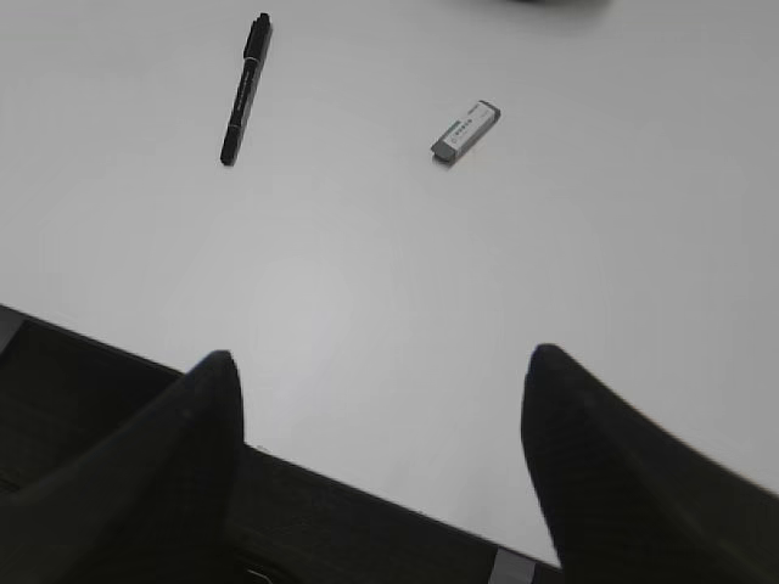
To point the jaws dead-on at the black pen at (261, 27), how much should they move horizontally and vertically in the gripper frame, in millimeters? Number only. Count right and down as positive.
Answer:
(-85, -52)
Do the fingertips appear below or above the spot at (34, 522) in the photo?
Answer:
above
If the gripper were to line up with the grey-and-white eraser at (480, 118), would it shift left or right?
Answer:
right
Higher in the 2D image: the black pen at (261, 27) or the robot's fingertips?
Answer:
the black pen at (261, 27)
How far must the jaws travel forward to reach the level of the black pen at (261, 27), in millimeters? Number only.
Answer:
384
